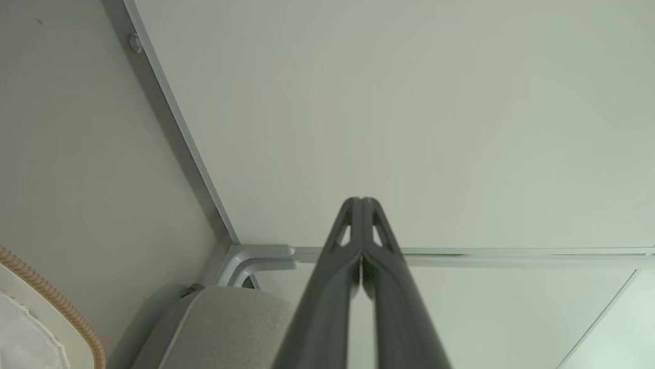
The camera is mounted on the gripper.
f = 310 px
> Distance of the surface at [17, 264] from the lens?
Approx. 30.7 cm
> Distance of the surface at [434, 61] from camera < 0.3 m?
No
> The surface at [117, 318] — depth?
Approx. 58.5 cm
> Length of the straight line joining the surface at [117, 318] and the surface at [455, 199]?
Approx. 73.3 cm
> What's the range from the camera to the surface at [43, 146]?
Approx. 47.2 cm
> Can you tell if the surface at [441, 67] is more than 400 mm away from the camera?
Yes
